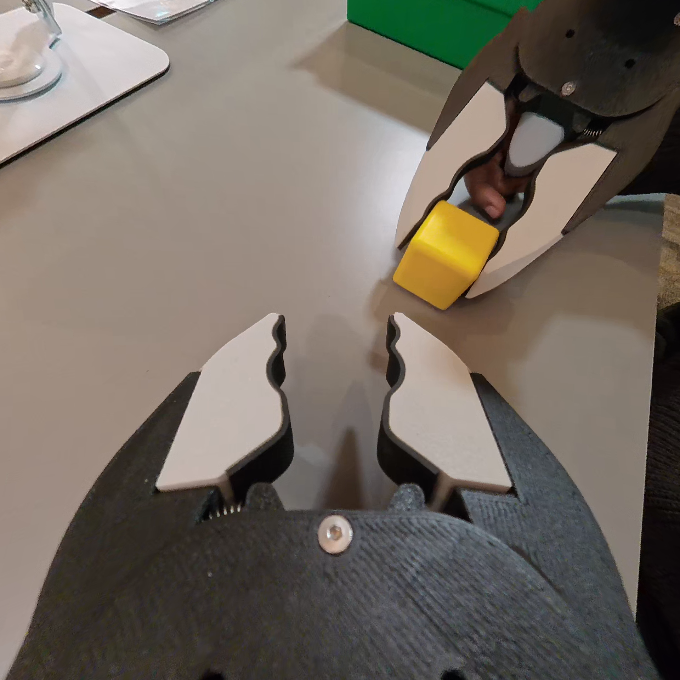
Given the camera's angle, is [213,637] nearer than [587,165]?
Yes

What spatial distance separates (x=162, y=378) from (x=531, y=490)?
0.172m

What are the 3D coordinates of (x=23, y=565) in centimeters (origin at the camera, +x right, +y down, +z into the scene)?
(-13.6, 9.7, 12.3)

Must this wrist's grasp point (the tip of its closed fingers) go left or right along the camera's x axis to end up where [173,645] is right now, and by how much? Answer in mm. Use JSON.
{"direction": "left", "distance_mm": 21}

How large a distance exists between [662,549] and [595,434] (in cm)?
7.9

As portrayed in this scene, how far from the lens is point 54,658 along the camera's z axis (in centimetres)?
4.0

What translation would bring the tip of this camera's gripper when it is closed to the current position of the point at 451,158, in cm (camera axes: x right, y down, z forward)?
(6.5, -9.4, 1.8)

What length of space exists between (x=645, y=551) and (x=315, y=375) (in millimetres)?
230

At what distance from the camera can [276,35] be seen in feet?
1.040

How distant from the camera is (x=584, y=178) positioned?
14.5cm

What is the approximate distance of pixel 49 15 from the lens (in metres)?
0.255

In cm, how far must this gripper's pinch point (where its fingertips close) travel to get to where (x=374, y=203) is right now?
13.6

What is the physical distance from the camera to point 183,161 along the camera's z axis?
228 millimetres

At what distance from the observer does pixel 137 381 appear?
0.517 ft

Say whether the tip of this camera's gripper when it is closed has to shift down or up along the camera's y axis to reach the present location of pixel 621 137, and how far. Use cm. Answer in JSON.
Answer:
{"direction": "up", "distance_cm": 8.8}

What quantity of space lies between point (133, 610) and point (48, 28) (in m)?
0.460

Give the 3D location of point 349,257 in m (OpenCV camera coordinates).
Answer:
(0.007, -0.060, 0.207)

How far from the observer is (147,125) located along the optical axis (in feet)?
0.786

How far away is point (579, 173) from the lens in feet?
0.477

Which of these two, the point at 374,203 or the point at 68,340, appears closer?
the point at 68,340

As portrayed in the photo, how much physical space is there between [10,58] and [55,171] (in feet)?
0.428

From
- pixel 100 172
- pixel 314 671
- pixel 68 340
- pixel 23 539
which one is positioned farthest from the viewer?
pixel 100 172

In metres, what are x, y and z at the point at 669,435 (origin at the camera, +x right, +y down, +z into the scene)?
(0.224, 0.065, 0.194)

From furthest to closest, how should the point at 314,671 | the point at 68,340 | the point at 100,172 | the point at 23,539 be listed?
1. the point at 100,172
2. the point at 68,340
3. the point at 23,539
4. the point at 314,671

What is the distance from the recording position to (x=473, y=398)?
8.3 centimetres

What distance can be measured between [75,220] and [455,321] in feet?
0.881

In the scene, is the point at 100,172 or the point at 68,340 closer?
the point at 68,340
